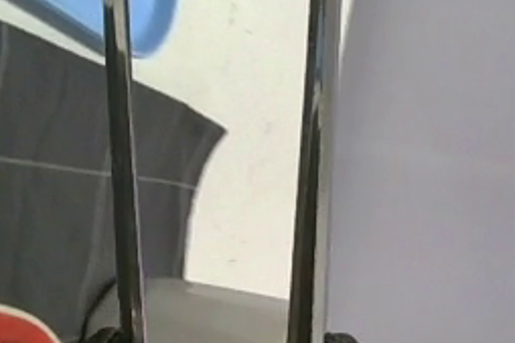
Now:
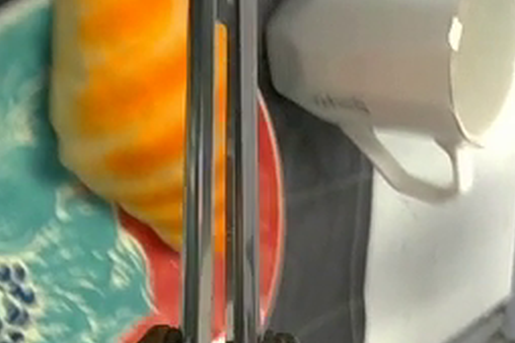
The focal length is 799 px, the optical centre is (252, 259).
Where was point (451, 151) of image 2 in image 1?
out of view
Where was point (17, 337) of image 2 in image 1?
out of view
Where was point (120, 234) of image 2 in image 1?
out of view
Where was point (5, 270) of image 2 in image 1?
out of view
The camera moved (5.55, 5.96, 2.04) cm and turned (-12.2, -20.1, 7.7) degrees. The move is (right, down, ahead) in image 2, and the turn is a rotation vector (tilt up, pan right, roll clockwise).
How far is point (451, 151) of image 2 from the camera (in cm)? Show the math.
Same point in image 1: out of view, so can't triangulate
Depth by eye ≈ 39.3 cm
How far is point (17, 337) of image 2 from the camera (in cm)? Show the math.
Same point in image 1: out of view, so can't triangulate
Depth by eye ≈ 31.3 cm
